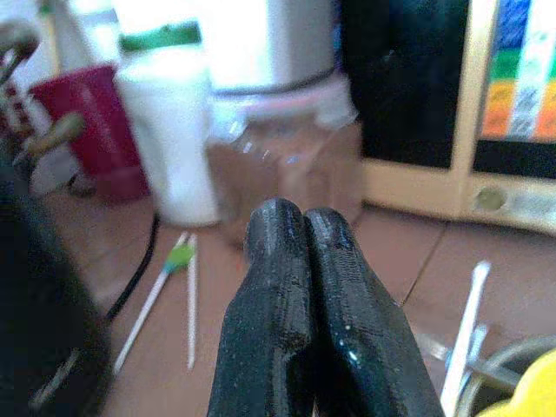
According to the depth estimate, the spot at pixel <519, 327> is 0.228 m from the camera.
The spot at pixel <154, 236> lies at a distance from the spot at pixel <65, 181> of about 0.223 m.
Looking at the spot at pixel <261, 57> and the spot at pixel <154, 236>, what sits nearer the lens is the spot at pixel <261, 57>.
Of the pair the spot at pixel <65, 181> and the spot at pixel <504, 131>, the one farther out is the spot at pixel <65, 181>.
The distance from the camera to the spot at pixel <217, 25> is 0.261 m.
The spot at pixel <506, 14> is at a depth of 0.228 m.
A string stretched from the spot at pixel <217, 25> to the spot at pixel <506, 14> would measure 0.198 m.
